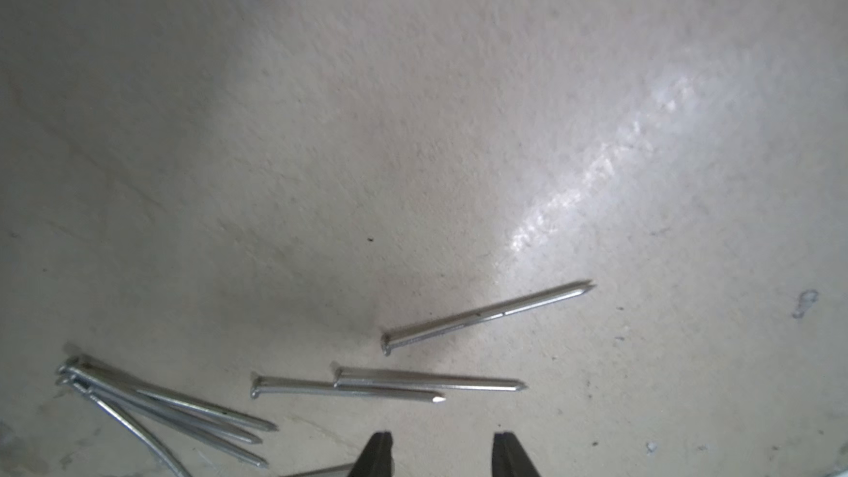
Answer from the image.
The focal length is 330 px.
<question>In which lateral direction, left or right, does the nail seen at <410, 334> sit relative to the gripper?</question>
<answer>left</answer>
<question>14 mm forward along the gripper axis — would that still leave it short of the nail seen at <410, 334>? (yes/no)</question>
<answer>yes</answer>
